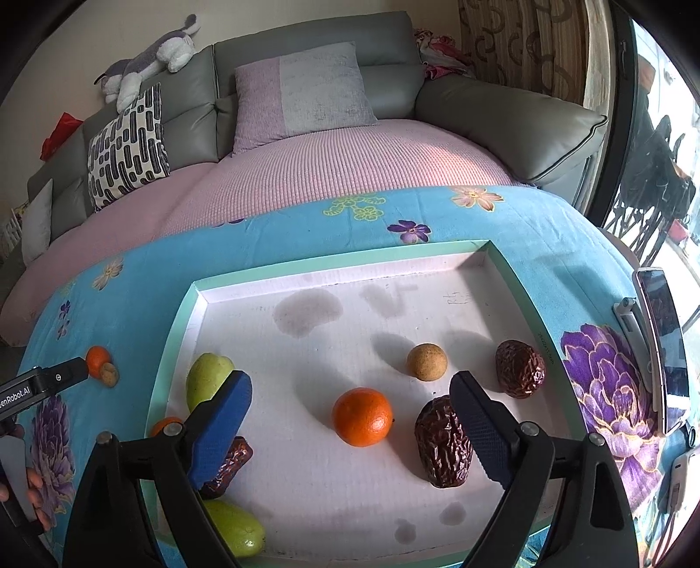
depth of the shallow green-rimmed tray at pixel column 503, row 262
Answer: 20.7 cm
Need to know the nearer one: the orange at pixel column 362, row 416 or the round tan longan-like fruit at pixel column 428, row 361.
Answer: the orange
Tell me how far into the scene the surface at column 368, row 247 sits, measured from the camera.
Answer: 27.8 cm
How much is the distance from the orange at pixel column 362, row 416 to the shallow green-rimmed tray at pixel column 503, row 262?
Answer: 17.6 cm
